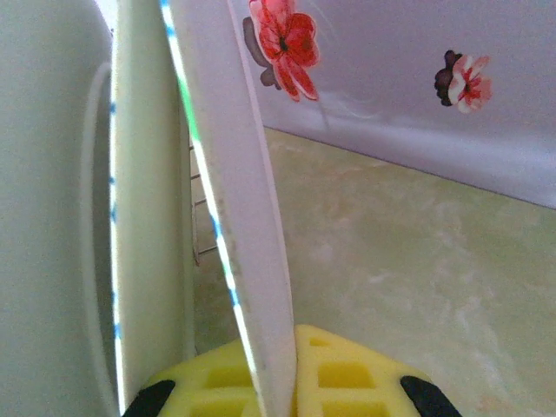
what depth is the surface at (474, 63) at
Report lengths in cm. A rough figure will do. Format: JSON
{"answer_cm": 22}
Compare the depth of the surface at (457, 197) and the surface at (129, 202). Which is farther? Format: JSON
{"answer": "surface at (457, 197)"}
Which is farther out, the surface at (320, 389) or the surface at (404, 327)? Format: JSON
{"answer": "surface at (404, 327)"}
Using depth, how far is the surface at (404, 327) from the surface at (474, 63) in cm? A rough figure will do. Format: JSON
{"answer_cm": 18}
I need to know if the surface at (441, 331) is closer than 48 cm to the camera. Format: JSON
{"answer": true}
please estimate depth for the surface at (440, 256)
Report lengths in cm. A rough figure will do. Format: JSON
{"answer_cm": 26}
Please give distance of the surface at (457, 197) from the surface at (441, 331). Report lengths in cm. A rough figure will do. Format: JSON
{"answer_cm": 12}
